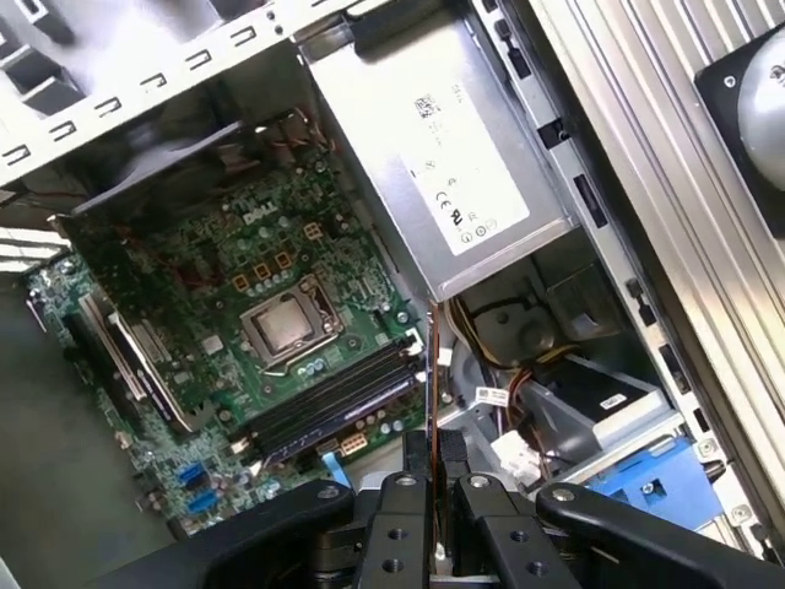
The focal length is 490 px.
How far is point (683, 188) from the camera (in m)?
0.401
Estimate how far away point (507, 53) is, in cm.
22.2
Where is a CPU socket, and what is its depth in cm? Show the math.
Pixel: (296, 322)
Edges: (252, 346), (329, 302)
Span in the image = √((329 - 252)² + (346 - 302)²) = 89 px
Real span ≈ 6.7 cm
Distance from the camera = focal length × real span / span in the image = 490 × 6.7 / 89 = 36.9 cm
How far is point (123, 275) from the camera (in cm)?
32.5
